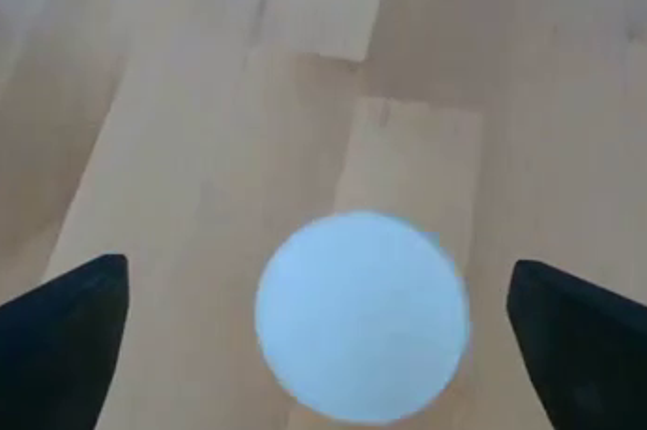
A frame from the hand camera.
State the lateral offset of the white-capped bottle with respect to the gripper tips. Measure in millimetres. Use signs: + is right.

10

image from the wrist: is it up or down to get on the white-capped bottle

down

